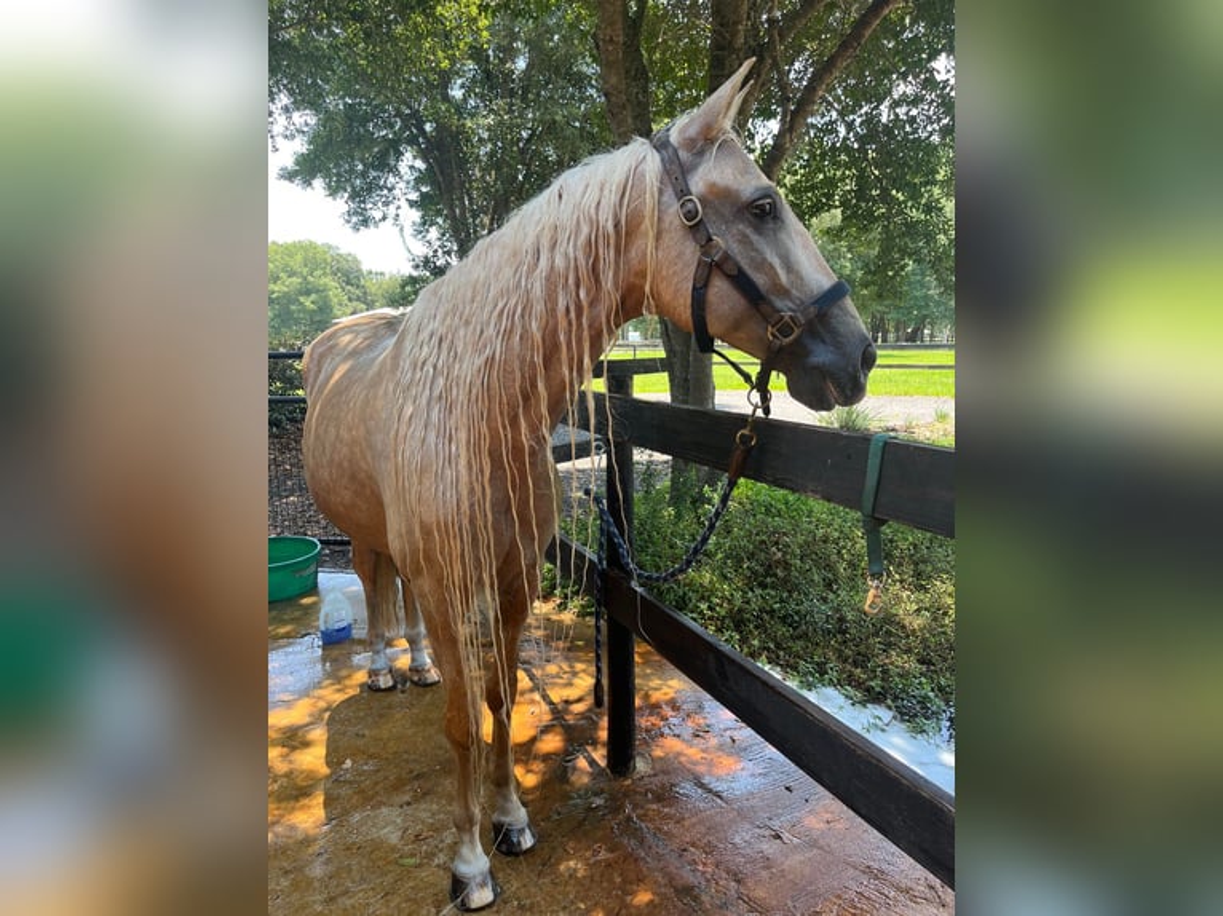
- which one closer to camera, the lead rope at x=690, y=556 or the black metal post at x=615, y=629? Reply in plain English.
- In this photo, of the lead rope at x=690, y=556 and the black metal post at x=615, y=629, the one closer to the camera is the lead rope.
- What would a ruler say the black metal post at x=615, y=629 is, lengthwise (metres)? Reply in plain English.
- The physical length of the black metal post at x=615, y=629 comes to roughly 1.41 m.
